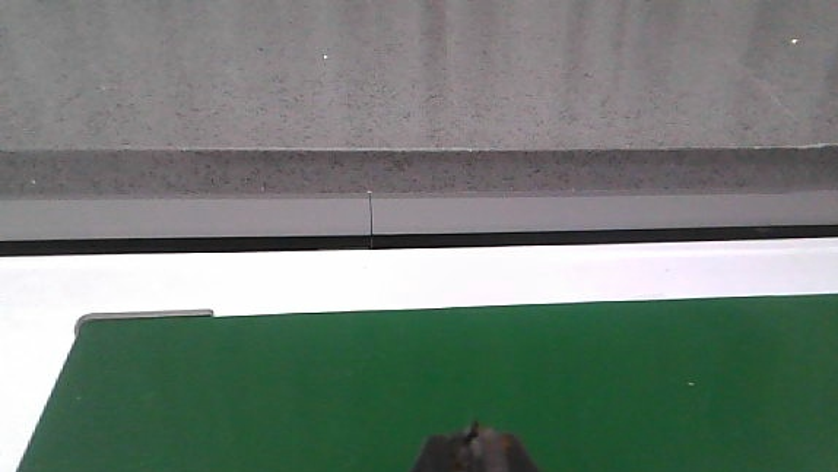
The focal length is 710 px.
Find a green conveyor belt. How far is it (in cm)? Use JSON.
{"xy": [180, 420], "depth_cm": 37.6}
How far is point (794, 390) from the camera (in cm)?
41.2
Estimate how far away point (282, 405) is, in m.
0.39
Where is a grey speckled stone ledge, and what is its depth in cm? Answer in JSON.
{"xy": [31, 174], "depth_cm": 54.1}
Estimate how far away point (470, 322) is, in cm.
44.7
